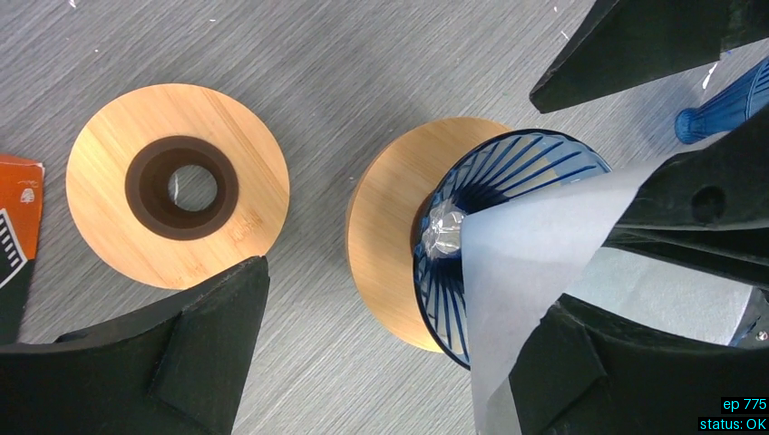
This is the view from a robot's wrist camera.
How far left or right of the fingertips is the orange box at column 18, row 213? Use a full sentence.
Measured sideways from the fingers, the position of the orange box at column 18, row 213 is 196 millimeters to the left.
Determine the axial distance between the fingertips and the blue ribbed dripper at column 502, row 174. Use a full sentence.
Depth-wise, along the approach, the blue ribbed dripper at column 502, row 174 lies in front of the fingers by 39 millimeters.
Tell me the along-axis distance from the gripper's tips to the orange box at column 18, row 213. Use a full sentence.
Along the tool axis, the orange box at column 18, row 213 sits beyond the tool tip by 56 millimeters.
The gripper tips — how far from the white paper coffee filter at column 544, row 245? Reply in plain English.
Distance from the fingertips to the white paper coffee filter at column 544, row 245: 62 millimeters.
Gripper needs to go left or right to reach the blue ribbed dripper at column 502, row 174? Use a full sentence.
Relative to my fingers, the blue ribbed dripper at column 502, row 174 is on my right.
